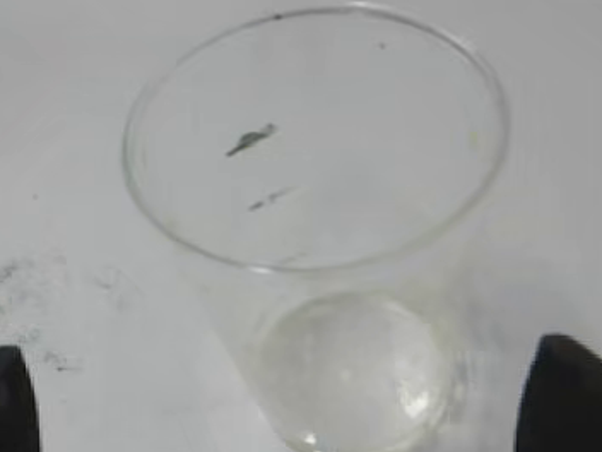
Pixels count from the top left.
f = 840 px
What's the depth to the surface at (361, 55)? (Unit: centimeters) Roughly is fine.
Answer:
around 20 cm
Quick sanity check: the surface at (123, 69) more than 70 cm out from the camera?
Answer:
no
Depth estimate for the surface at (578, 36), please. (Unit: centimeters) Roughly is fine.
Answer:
around 31 cm
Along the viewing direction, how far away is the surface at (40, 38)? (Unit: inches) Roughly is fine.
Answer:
around 14 in
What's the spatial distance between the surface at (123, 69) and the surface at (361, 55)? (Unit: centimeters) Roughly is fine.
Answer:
around 15 cm
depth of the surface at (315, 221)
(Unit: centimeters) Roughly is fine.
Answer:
around 26 cm
